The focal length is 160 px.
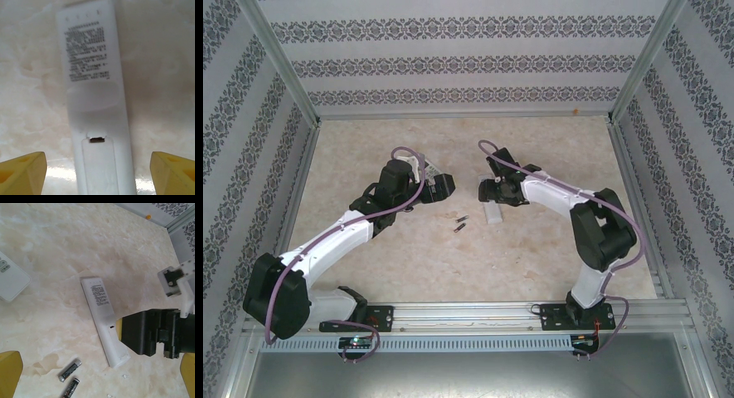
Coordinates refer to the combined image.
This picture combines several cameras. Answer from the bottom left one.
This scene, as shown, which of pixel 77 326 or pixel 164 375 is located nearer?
pixel 77 326

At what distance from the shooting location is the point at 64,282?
30.8cm

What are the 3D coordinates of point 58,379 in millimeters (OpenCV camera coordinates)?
(-60, 122, 245)

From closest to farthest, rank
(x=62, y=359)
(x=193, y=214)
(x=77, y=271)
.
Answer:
1. (x=62, y=359)
2. (x=77, y=271)
3. (x=193, y=214)

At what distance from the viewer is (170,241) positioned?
678 mm

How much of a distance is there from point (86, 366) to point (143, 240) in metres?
0.45

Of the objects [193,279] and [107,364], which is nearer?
[107,364]

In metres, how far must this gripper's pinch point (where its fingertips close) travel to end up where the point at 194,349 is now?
0.16

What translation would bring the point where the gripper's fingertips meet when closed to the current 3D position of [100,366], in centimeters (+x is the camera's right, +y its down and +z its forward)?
(0.3, 8.7, 20.0)

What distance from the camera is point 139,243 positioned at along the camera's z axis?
520mm

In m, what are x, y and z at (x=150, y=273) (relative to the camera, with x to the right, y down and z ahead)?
(0.166, -0.083, 0.498)

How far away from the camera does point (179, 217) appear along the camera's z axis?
699mm

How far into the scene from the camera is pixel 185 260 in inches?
27.85

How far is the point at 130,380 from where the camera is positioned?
32.3 centimetres

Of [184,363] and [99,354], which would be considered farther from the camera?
[99,354]

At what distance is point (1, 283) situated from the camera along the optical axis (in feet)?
0.76

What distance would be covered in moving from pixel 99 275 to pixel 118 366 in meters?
0.20

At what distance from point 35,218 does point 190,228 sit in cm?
66.6

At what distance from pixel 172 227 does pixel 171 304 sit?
430 millimetres

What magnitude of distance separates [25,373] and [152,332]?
0.607ft

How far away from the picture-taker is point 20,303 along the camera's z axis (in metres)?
0.25

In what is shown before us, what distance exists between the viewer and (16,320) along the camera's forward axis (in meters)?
0.24

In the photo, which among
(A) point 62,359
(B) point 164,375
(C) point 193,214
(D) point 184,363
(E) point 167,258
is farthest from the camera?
(C) point 193,214

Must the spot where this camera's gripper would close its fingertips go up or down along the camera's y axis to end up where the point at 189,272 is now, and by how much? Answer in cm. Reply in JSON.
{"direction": "up", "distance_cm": 7.1}

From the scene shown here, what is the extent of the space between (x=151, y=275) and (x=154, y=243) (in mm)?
160

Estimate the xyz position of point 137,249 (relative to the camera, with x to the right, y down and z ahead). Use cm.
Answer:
(12.6, -16.0, 50.1)

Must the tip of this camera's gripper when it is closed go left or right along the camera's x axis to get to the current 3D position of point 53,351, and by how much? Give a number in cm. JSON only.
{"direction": "left", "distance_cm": 7.2}
